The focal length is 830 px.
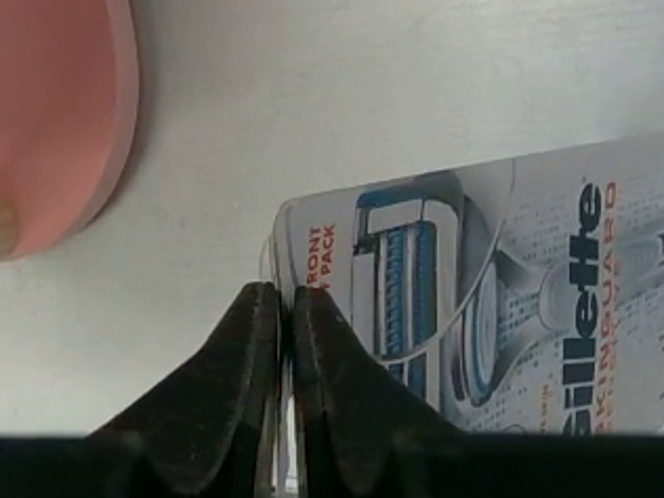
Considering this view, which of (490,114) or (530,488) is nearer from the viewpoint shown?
(530,488)

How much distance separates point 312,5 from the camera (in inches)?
12.70

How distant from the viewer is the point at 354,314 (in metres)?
0.162

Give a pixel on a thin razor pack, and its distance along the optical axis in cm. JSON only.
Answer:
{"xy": [545, 293], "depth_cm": 22.1}

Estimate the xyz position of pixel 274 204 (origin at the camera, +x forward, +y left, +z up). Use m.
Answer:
(0.349, 0.025, 0.019)

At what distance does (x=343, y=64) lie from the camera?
0.323 m

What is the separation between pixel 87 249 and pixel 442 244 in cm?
25.6

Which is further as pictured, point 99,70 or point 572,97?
point 99,70

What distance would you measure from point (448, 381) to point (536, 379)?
0.126ft

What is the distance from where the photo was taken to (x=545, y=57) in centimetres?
29.3

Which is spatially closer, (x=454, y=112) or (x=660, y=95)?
(x=660, y=95)

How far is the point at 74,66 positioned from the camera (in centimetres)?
34.1

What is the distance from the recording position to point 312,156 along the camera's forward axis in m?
0.337

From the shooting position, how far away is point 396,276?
0.171 meters

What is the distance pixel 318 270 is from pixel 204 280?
227 mm

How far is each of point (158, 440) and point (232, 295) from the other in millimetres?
289

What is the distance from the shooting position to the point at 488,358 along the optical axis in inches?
8.05

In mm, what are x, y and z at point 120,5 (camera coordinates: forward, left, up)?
(334, 88, 102)
